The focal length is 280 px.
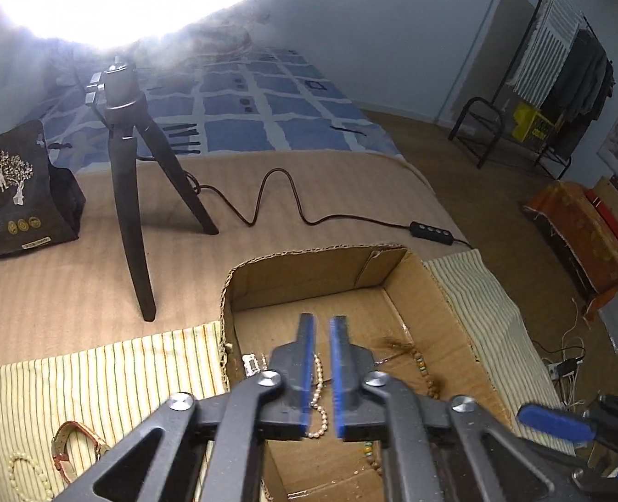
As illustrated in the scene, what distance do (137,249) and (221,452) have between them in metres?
0.19

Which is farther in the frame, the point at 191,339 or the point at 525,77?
the point at 525,77

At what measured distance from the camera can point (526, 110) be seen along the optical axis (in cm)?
130.2

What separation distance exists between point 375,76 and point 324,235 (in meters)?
1.52

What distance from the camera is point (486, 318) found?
11.16 inches

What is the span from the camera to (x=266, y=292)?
228mm

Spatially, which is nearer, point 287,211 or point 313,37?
point 287,211

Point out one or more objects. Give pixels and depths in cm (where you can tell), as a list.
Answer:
- black rack [501,121]: 120.5 cm
- wooden floor [504,219]: 112.7 cm
- blue checked sheet [265,118]: 52.0 cm
- black tripod [127,184]: 16.5 cm
- dark printed bag [3,192]
- inline switch [433,231]: 36.0 cm

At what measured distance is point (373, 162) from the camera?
46.4 cm

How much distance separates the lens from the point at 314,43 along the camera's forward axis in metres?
1.17

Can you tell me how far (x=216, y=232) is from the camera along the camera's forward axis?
295 millimetres

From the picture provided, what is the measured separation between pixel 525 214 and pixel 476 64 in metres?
1.09

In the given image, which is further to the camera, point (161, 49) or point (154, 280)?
point (161, 49)

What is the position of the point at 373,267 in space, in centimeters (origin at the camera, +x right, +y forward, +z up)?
(5.9, 25.4, -1.5)

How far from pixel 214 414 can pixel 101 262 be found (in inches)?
10.14

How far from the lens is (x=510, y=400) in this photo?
8.73 inches

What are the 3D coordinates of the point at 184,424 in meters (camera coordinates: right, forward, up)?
(-0.032, 0.056, -0.043)

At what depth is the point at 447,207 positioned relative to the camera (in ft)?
3.44
